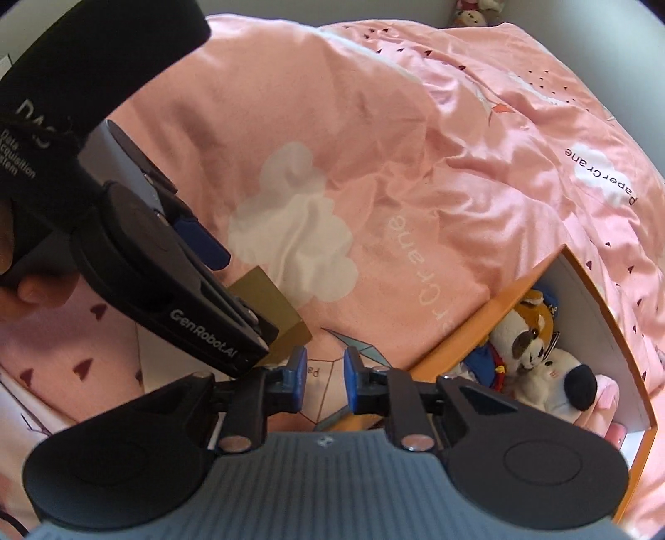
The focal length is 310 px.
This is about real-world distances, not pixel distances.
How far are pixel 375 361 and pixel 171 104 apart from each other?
0.803 ft

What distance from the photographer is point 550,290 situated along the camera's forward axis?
214mm

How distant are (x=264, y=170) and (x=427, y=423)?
0.733ft

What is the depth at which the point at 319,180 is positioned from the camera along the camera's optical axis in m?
0.290

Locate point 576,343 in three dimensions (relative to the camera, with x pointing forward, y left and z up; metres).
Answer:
(0.206, -0.221, -0.056)

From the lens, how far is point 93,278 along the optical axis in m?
0.067

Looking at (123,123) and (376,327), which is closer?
(123,123)

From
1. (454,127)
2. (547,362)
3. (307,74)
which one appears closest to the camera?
(547,362)

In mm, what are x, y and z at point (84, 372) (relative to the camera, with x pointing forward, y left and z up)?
(137, 144, -55)

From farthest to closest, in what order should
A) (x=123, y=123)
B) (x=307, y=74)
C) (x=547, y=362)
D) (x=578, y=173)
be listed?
(x=578, y=173), (x=307, y=74), (x=547, y=362), (x=123, y=123)

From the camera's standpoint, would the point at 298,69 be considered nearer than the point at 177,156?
No

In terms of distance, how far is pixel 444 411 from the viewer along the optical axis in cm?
7.6

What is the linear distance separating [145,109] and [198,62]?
0.055 meters

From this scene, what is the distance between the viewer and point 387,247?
26.3 cm

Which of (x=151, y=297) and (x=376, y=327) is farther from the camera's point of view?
(x=376, y=327)

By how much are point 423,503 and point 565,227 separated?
0.388m

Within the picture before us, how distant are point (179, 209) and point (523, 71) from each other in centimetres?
90.7

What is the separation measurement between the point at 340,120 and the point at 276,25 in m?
0.120

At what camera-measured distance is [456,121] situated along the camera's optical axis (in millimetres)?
320

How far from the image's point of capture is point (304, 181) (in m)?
0.278

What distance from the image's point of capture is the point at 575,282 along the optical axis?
7.58 inches

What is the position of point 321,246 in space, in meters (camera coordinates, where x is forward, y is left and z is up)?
(0.266, 0.005, 0.029)

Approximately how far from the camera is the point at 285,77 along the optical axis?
0.716 ft
